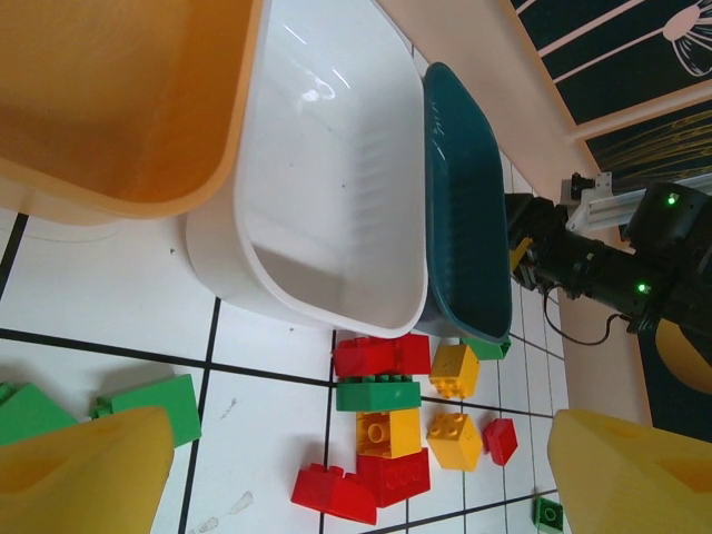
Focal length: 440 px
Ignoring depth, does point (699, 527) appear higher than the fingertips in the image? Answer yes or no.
No.
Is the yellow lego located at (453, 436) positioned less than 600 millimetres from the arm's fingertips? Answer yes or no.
Yes.
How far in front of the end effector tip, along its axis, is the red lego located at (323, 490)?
Roughly 10.4 centimetres.
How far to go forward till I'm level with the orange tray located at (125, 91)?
Roughly 17.5 centimetres.
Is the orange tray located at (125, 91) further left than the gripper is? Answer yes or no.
Yes.
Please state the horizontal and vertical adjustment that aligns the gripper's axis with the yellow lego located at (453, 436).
8.3 centimetres to the right; 22.6 centimetres down.
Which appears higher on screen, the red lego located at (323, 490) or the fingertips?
The fingertips.
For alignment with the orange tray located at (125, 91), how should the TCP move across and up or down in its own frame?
12.2 centimetres to the left; 5.4 centimetres up.
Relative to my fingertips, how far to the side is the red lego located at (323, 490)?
2.0 centimetres to the left.
